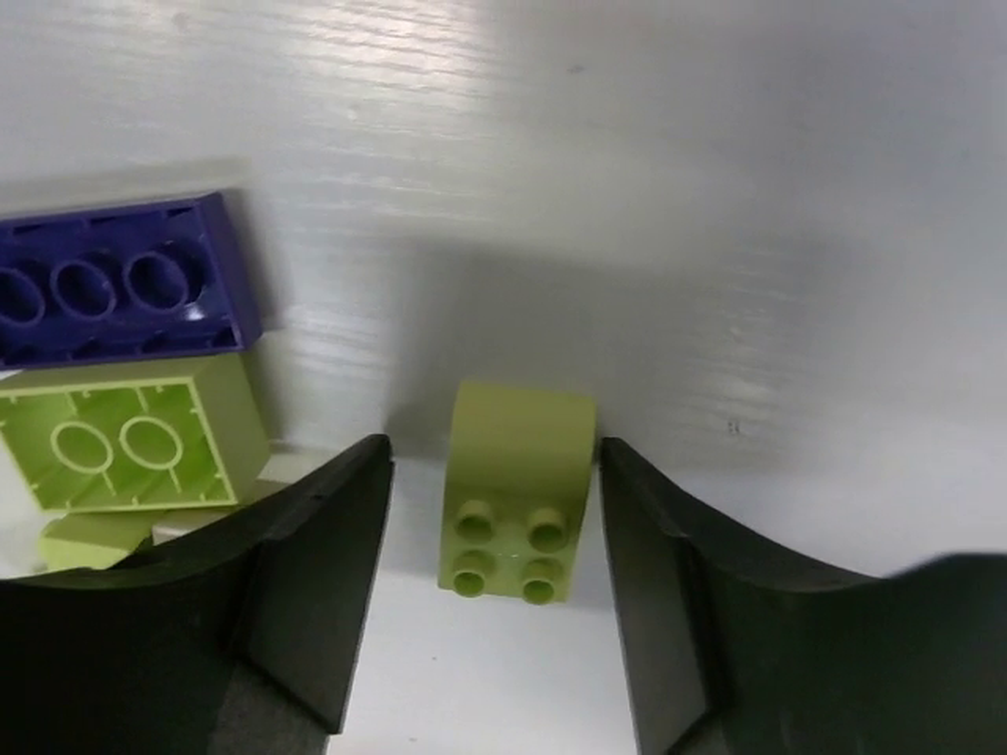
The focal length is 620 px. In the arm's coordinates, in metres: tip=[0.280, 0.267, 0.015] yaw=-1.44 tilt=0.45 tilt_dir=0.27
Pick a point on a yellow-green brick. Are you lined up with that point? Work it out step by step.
Yellow-green brick: at (520, 488)
Spot straight below the gripper: (493, 452)
Offset right in the image ≈ 0.007 m
Offset up in the image ≈ 0.003 m
Image right, in the arm's axes = (cos(yaw), sin(yaw)) = (cos(-1.44), sin(-1.44)) = (0.130, -0.991)
Image up, in the arm's axes = (-sin(yaw), cos(yaw)) = (0.991, 0.130)
Move = offset right × image right + offset up × image up = 0.007 × (0.130, -0.991) + 0.003 × (0.991, 0.130) = (0.004, -0.007) m
Goal = tip + move = (0.280, 0.267) + (0.004, -0.007) = (0.284, 0.260) m
Length of the move = √(0.004² + (-0.007)²) = 0.008 m
Lined up (within 0.02 m)? 0.008 < 0.02, so yes
